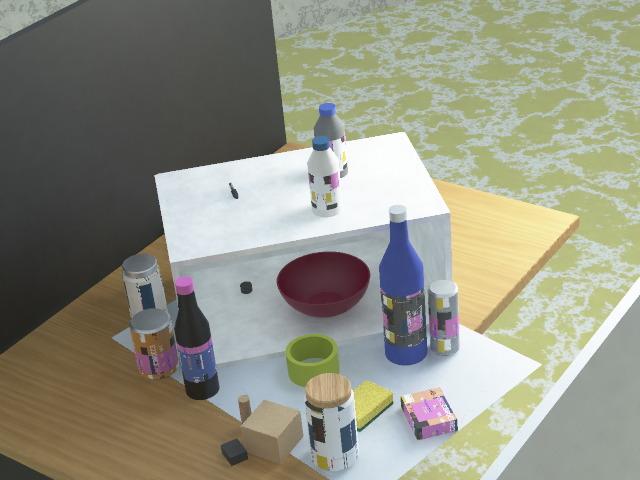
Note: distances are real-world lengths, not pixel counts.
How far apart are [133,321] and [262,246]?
0.906 feet

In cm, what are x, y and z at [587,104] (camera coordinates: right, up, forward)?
(105.8, 53.6, 492.3)

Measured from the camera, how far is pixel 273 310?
7.725ft

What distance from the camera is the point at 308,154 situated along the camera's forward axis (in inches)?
93.74

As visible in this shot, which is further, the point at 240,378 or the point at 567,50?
the point at 567,50

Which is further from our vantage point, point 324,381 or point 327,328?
point 327,328

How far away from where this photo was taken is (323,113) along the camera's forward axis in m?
2.234

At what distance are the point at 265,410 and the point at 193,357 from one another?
0.167m

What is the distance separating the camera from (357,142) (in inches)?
94.68

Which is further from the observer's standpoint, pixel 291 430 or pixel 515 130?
pixel 515 130

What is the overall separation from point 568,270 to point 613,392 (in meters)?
1.894

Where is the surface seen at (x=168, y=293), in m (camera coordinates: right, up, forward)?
(-0.299, -0.106, 2.455)

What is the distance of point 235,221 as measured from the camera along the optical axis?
219.7 centimetres

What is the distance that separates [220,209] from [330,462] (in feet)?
1.715

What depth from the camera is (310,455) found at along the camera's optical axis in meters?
2.026

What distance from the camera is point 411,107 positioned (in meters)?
5.032

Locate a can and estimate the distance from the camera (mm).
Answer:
[154,343], 2180 mm

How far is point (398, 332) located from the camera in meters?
2.164
